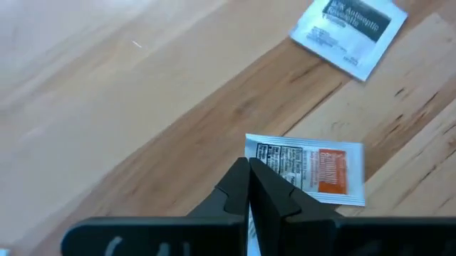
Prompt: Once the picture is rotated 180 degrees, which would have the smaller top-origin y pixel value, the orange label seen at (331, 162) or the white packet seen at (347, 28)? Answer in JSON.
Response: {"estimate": "the orange label"}

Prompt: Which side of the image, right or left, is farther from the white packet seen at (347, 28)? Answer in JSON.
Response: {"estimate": "left"}

